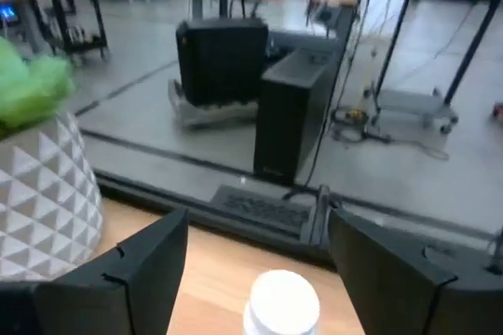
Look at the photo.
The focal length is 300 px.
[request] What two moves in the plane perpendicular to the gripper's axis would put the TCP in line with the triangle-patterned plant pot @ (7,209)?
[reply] 14.4cm to the left / 3.1cm down
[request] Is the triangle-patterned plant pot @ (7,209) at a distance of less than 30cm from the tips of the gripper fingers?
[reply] Yes
